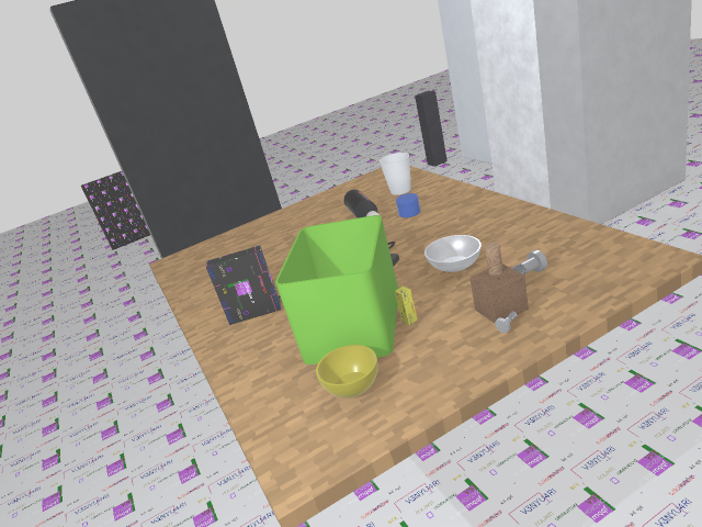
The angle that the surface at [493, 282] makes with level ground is 1 degree.
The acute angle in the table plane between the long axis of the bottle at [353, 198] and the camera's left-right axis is 73 degrees.
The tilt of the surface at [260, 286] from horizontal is 90 degrees.
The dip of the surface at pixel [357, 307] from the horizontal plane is 90 degrees.
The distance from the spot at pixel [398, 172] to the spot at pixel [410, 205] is 15.5 centimeters.
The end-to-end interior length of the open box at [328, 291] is 19.6 centimeters.
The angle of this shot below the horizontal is 27 degrees.
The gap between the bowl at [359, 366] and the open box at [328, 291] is 1.5 centimeters.
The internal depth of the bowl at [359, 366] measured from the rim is 3.8 centimeters.
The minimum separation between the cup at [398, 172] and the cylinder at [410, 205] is 10.0 centimeters.
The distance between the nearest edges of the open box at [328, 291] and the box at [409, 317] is 1.0 centimeters.
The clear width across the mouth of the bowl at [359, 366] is 8.6 centimeters.
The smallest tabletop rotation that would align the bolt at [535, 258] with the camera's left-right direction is 27 degrees.
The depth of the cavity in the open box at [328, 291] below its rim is 15.1 centimeters.
